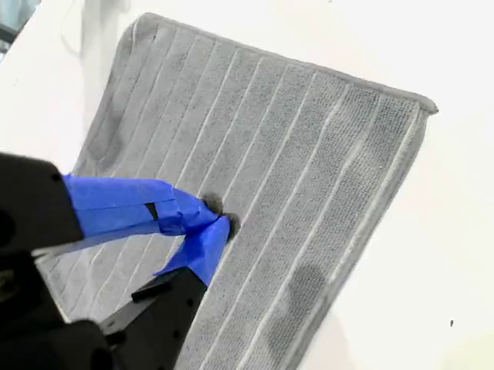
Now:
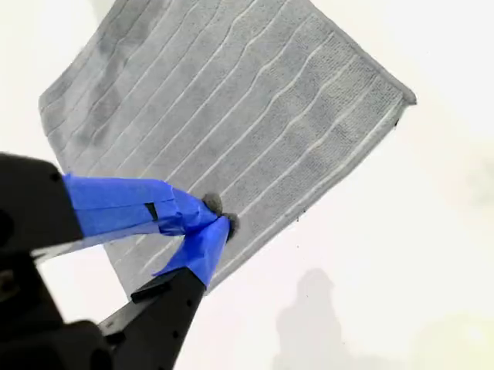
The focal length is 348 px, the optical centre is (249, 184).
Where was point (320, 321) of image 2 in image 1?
out of view
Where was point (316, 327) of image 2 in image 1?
out of view
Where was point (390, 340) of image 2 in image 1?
out of view
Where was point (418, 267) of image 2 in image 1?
out of view
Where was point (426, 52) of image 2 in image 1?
out of view
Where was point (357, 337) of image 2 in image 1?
out of view
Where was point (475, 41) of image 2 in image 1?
out of view
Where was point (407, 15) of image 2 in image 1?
out of view
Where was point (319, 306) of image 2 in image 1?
out of view
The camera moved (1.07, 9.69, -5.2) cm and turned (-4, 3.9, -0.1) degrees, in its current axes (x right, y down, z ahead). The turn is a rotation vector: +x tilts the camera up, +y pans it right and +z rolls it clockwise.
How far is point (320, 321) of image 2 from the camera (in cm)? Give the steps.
Same point in image 1: out of view, so can't triangulate
Depth: about 22.1 cm
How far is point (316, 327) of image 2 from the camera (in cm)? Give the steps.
Same point in image 1: out of view, so can't triangulate
Depth: about 22.1 cm
